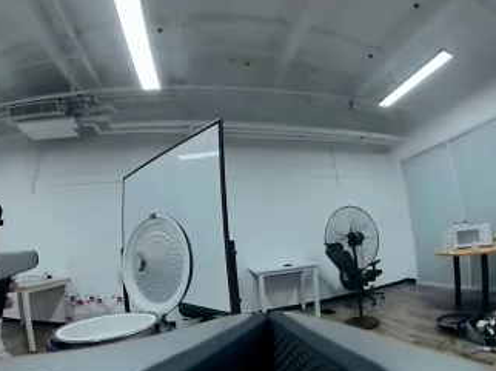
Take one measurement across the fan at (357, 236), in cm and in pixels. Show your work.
True size ≈ 64.4 cm
Endpoints: (331, 217), (376, 250)
Size in pixels = √((376 − 331)² + (250 − 217)²) = 56 px
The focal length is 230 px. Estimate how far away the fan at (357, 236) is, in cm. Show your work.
Distance from the camera = focal length × true size / size in pixels = 230 × 64.4 / 56 = 264.5 cm
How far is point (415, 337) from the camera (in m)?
1.803
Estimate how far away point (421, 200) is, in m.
3.646
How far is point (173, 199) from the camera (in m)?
1.197
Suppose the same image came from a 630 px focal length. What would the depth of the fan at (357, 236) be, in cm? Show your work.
Distance from the camera = focal length × true size / size in pixels = 630 × 64.4 / 56 = 724.5 cm
